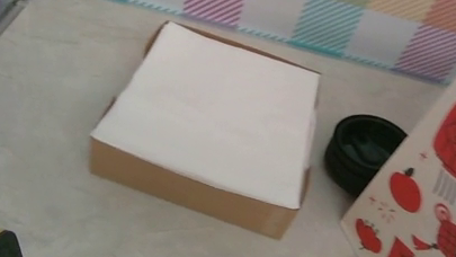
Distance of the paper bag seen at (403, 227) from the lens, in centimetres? 37
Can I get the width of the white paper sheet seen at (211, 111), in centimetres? 20
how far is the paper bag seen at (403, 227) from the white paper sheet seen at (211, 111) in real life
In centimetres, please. 21
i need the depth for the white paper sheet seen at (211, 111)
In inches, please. 18
